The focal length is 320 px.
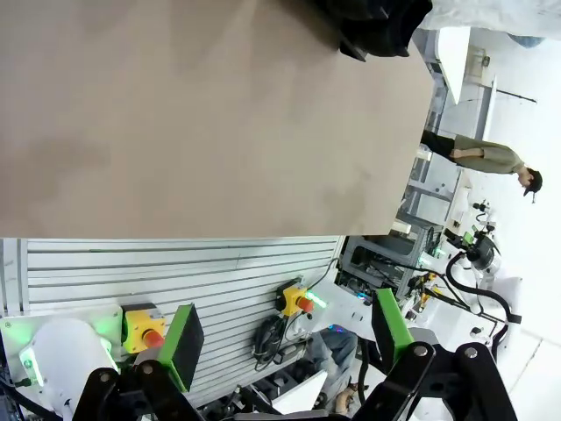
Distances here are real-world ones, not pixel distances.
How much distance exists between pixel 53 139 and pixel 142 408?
28.2cm

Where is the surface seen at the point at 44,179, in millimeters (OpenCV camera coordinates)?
(-242, -37, 260)

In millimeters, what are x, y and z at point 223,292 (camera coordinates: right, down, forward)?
(-141, 186, 749)

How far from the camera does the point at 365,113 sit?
0.695m

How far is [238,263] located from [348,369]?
2.735 meters

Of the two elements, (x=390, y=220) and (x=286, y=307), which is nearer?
(x=286, y=307)

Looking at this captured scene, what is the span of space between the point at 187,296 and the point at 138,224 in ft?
1.109

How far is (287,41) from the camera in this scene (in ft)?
1.456

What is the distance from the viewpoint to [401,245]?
2842mm

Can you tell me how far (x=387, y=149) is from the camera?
2.811ft

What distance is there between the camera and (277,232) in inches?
23.46

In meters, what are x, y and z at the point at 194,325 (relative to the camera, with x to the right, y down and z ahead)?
(-0.040, 0.051, 0.137)

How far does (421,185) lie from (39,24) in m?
2.859

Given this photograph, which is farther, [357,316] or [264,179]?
[357,316]

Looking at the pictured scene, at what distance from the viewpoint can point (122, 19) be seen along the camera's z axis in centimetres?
25.9

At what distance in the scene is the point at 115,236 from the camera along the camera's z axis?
348mm

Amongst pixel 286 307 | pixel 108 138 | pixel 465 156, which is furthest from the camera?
pixel 465 156

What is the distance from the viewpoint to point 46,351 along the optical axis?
370mm

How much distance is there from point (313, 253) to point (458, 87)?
3.905ft

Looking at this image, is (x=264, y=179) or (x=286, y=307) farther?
(x=286, y=307)

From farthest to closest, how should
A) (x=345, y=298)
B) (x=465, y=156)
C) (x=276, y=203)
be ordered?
(x=465, y=156)
(x=345, y=298)
(x=276, y=203)

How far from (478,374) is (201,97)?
39.1cm

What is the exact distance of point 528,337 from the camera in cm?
310.6
